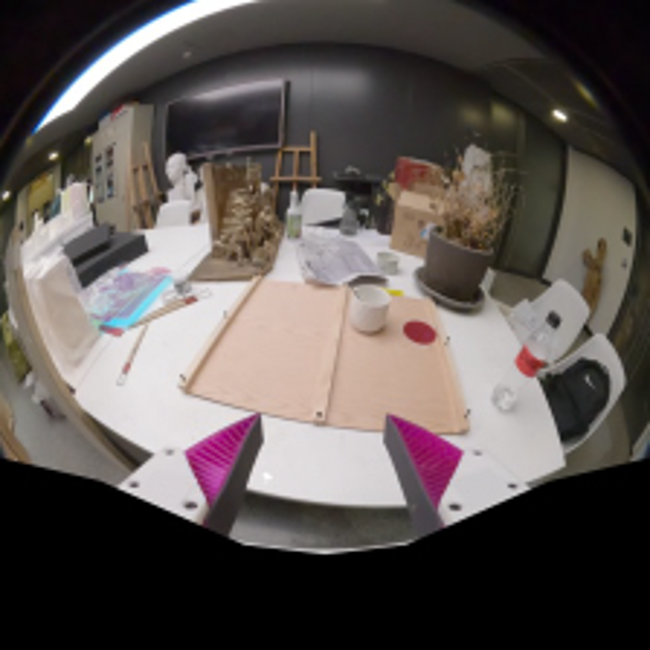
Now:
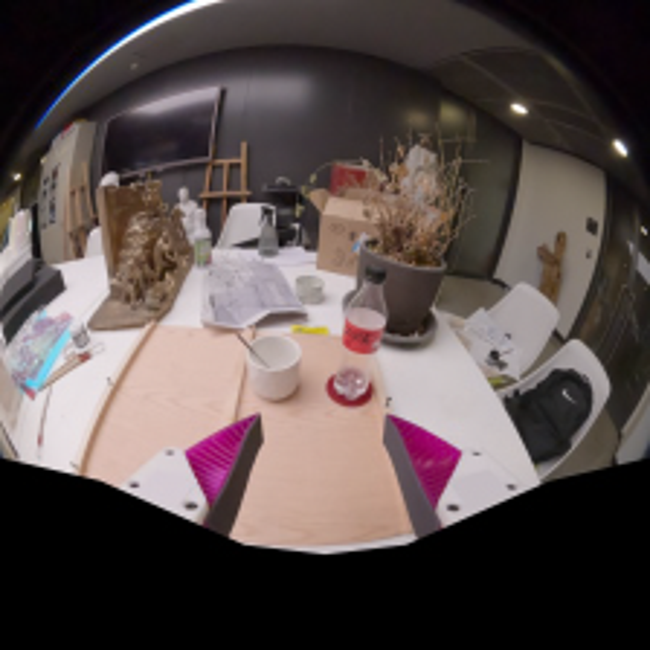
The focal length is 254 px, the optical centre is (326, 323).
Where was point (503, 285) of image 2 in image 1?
[549, 284]
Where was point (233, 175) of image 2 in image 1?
[303, 162]
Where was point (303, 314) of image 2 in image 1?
[384, 279]
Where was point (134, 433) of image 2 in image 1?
[252, 351]
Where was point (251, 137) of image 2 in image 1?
[318, 128]
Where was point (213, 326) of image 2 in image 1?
[314, 282]
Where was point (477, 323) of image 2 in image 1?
[521, 312]
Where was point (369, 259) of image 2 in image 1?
[436, 242]
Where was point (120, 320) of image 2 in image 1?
[227, 273]
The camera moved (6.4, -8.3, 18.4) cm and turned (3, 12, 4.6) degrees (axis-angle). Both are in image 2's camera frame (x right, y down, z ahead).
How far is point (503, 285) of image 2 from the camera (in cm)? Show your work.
In image 1: (549, 284)
Lens distortion: too large to triangulate
Estimated depth ≈ 340.2 cm
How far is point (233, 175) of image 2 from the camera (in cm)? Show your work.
In image 1: (303, 162)
Lens distortion: too large to triangulate
Estimated depth ≈ 203.0 cm
